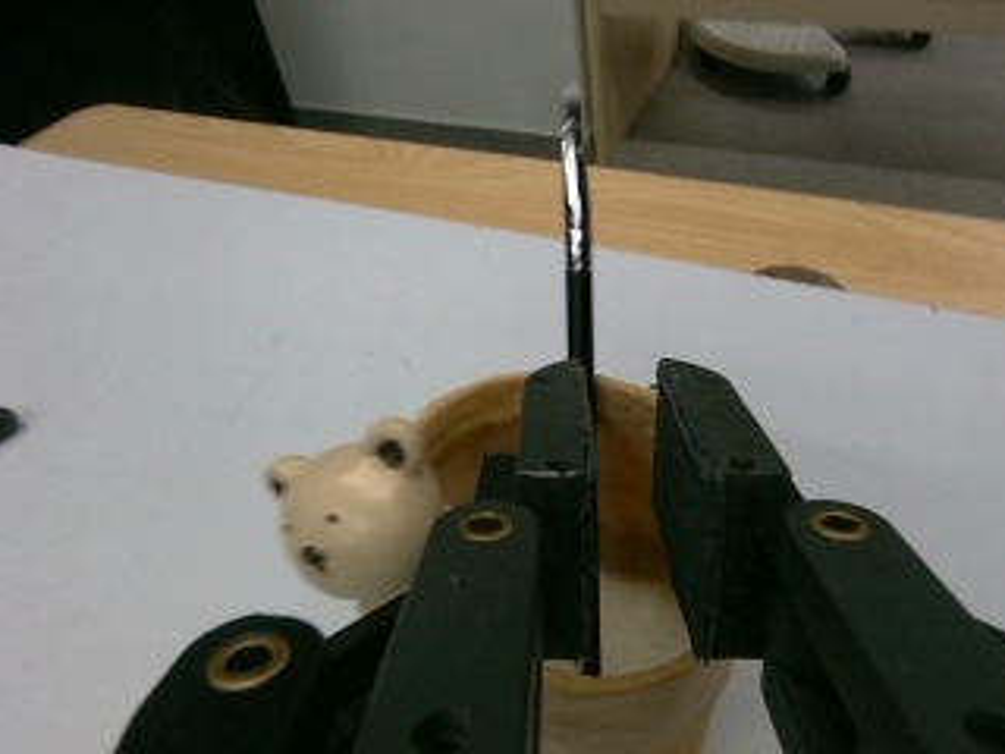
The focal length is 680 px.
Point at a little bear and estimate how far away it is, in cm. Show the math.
Position in the image: (359, 494)
Edge pixels: (287, 549), (436, 492)
Apparent span = √((436 − 287)² + (549 − 492)²) = 160 px
Real span ≈ 2.5 cm
Distance from the camera = focal length × real span / apparent span = 680 × 2.5 / 160 = 10.6 cm
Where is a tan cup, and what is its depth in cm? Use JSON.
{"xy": [632, 711], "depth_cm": 11.3}
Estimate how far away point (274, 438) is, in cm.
24.9
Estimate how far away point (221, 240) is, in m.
0.342
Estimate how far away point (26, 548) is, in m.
0.227
